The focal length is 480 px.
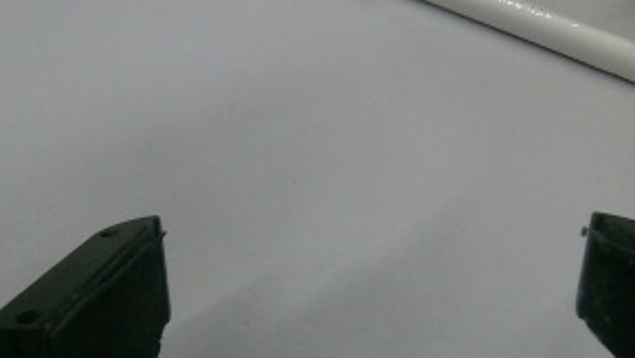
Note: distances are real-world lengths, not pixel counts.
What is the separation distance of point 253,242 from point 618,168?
12.7 centimetres

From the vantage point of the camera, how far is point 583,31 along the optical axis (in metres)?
0.18

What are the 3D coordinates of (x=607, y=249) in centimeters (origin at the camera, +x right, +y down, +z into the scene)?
(5.0, 1.2, 8.0)

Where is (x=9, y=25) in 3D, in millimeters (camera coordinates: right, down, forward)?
(-111, -55, 176)

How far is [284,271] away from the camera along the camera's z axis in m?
0.13

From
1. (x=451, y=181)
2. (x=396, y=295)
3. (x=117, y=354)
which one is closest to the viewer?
(x=117, y=354)

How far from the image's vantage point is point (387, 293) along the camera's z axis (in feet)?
0.43

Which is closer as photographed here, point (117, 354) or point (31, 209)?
point (117, 354)

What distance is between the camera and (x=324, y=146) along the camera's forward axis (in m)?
0.16

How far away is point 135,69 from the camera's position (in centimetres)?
16.9

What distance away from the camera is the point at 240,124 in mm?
159

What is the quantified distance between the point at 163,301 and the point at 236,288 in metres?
0.04

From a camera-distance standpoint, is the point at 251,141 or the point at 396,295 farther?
the point at 251,141

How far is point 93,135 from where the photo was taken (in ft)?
0.50

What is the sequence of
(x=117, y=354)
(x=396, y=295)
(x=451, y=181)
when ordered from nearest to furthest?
(x=117, y=354)
(x=396, y=295)
(x=451, y=181)

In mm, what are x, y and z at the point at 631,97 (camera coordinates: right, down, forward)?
(121, -31, 183)

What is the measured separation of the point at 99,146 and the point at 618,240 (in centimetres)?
14.0

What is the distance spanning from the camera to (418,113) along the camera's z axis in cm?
16.8

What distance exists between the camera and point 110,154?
0.15 meters

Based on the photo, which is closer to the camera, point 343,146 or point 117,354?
point 117,354

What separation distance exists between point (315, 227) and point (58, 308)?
8.5cm

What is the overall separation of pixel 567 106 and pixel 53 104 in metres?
0.18

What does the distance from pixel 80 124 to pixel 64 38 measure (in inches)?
1.62
